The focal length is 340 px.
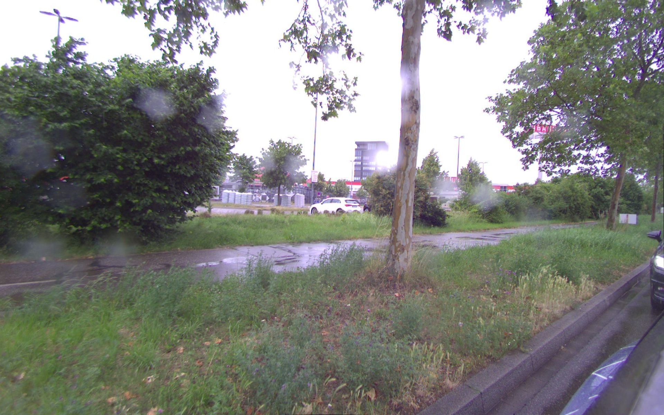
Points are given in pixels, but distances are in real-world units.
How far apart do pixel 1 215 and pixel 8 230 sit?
0.41 m

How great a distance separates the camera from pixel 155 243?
29.3 ft

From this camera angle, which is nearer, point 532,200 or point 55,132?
point 55,132

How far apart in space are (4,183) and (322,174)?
48.1 m

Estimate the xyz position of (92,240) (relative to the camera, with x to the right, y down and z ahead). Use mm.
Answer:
(-5584, 842, 8155)

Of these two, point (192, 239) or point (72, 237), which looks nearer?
point (72, 237)

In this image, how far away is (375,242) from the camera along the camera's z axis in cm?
523

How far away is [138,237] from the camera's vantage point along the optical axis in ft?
31.9

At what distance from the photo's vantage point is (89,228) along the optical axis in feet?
31.2

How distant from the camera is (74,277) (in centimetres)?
824

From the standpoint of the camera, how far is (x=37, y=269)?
6.15 metres

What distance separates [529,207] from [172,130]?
28603 mm

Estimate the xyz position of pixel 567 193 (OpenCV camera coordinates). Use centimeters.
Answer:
(2174, -89, 3110)

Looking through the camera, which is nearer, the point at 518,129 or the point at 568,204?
the point at 518,129

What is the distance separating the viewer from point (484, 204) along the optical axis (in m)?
22.9

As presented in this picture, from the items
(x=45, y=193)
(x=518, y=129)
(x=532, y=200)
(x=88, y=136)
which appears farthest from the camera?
(x=532, y=200)

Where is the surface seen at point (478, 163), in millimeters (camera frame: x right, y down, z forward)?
(16415, -4263, 37435)

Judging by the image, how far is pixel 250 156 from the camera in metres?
57.8

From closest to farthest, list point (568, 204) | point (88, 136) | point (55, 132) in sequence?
point (55, 132), point (88, 136), point (568, 204)

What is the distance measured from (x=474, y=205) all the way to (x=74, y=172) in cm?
2169

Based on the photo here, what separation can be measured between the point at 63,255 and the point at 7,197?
5.49ft

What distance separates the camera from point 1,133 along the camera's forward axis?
7413mm

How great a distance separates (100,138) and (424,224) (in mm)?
14814
